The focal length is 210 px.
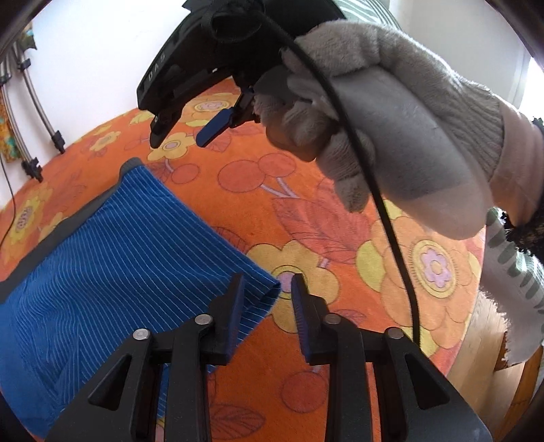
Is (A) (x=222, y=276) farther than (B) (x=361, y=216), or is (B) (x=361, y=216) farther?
(B) (x=361, y=216)

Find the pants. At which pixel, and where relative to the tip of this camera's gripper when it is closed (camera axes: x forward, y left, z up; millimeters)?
(112, 258), offset (2, 124, 7)

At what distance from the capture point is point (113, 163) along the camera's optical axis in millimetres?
224

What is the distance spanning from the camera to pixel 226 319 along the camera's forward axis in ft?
0.244

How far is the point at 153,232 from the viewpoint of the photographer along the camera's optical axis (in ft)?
0.495

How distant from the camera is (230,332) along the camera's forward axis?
6.9 centimetres

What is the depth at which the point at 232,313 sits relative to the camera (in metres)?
0.079

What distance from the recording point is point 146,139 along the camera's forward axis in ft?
0.838

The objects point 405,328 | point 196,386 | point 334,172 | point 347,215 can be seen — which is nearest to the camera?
point 196,386

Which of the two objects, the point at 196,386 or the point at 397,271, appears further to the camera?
the point at 397,271

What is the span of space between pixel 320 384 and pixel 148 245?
157 mm

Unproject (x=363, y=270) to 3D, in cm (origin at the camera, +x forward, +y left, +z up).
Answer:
(14.5, -7.4, -3.6)

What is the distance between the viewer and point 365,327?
118 mm

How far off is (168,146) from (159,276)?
0.185 metres

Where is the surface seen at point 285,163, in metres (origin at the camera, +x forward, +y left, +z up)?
(0.219, -0.020, 0.066)

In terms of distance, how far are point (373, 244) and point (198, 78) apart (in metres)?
0.183

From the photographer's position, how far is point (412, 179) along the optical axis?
2.75 inches

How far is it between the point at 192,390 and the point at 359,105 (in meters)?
0.115
